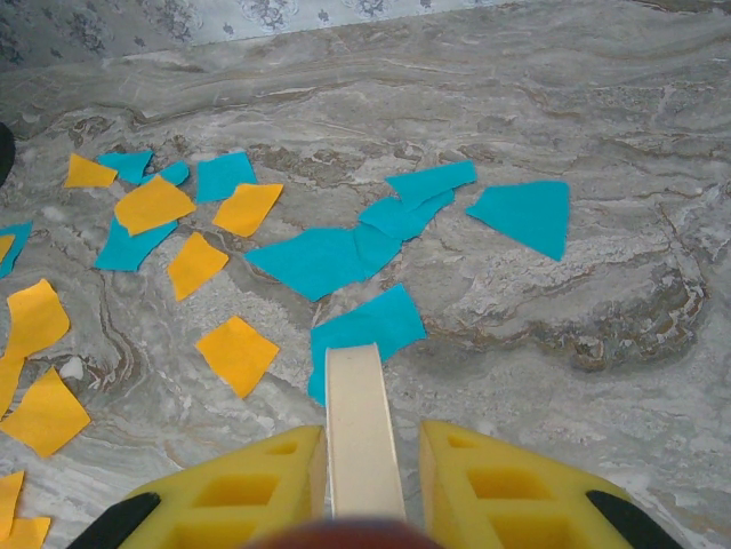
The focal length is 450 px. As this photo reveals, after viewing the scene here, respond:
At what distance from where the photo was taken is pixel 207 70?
20.12 inches

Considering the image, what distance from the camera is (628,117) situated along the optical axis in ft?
1.230

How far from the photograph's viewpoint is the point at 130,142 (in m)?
0.465

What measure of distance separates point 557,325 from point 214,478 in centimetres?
26.8

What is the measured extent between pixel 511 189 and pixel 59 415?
0.377 meters

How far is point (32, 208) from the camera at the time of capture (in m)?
0.437

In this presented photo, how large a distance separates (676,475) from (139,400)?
33.7 cm

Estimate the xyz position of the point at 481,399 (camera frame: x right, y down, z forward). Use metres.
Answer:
(0.071, 0.077, 0.277)

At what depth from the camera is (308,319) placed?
0.325 m

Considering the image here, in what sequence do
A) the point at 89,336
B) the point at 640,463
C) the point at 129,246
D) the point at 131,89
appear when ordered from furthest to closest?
the point at 131,89, the point at 129,246, the point at 89,336, the point at 640,463

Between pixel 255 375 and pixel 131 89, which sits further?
pixel 131 89

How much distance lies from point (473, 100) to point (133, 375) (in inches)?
14.61

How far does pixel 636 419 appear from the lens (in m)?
0.257

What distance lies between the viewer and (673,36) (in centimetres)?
41.7

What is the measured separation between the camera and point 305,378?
0.992ft

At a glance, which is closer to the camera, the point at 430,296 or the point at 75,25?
the point at 430,296

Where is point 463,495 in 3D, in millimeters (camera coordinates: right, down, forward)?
(13, 31, 62)
